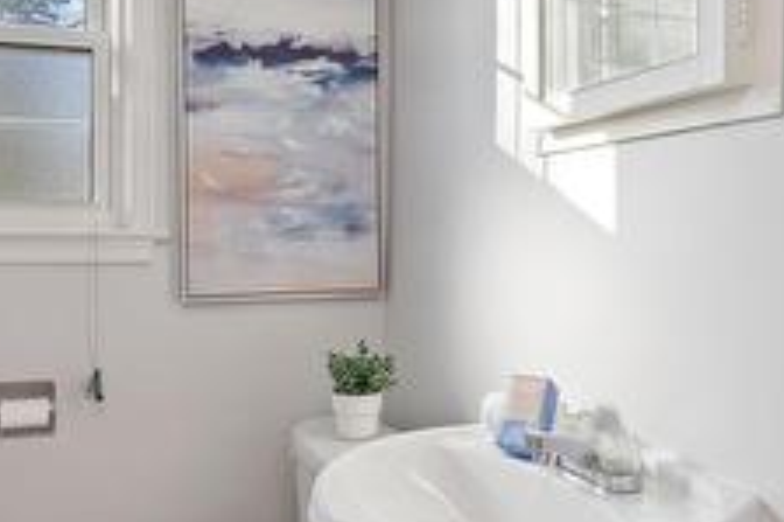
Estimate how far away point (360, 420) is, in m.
1.765
